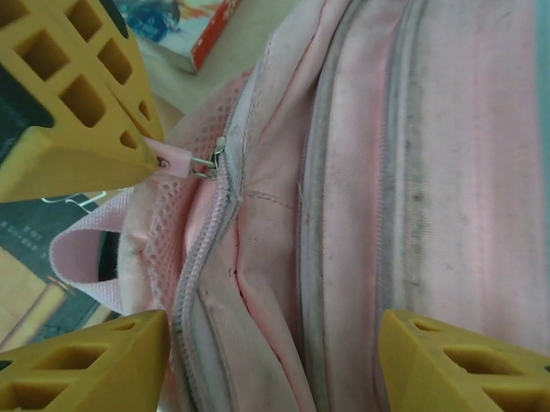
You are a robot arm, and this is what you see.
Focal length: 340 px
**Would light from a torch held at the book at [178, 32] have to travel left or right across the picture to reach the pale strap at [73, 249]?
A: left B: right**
A: left

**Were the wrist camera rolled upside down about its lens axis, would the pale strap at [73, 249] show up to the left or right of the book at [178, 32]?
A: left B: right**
B: right

